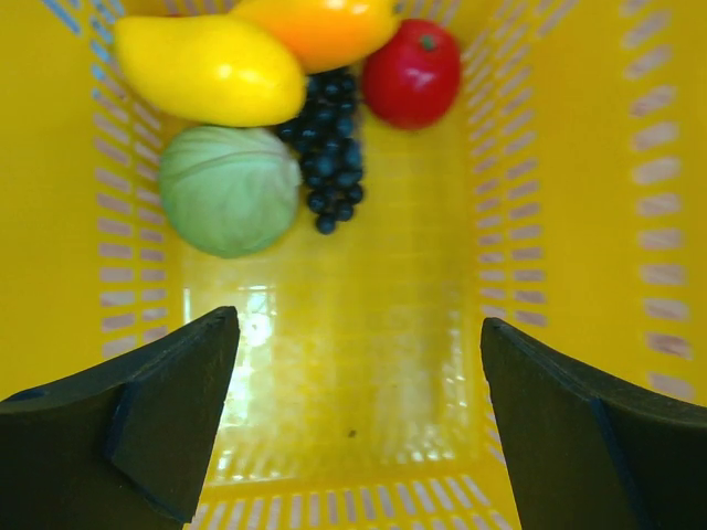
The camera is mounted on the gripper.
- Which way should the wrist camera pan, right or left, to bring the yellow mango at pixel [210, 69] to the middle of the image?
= left
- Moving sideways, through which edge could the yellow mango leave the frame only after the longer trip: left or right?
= right
